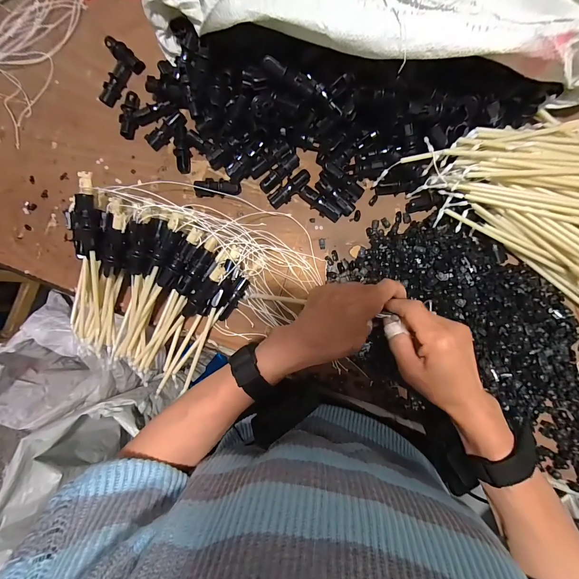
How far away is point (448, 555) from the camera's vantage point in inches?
7.51

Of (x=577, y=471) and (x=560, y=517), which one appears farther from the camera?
(x=577, y=471)

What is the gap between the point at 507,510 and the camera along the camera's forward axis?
0.877ft

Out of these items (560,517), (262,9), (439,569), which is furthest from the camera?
(262,9)

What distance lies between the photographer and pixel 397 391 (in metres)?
0.39

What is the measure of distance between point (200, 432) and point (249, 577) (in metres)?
0.12

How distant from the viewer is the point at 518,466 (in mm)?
260

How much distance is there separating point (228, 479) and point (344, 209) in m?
0.34

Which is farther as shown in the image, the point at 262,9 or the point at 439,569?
the point at 262,9

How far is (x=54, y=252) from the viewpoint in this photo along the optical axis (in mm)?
465

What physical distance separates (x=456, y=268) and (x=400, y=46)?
0.817 ft

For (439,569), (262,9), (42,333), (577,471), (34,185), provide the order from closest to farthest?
(439,569) < (262,9) < (577,471) < (34,185) < (42,333)

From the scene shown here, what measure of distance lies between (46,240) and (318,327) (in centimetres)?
46.1

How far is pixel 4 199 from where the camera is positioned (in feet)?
1.55

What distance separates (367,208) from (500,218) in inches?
6.44

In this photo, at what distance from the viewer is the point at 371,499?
213mm

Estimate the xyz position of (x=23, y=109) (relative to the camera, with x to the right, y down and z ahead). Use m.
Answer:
(-0.429, -0.290, 0.480)

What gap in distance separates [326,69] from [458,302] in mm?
324

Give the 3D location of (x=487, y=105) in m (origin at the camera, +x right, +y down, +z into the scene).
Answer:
(0.233, -0.217, 0.350)

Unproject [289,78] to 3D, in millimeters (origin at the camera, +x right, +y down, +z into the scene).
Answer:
(0, -251, 353)

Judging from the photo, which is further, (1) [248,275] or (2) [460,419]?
(1) [248,275]

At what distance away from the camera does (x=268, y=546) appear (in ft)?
0.57

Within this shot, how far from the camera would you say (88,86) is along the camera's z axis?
0.48 meters
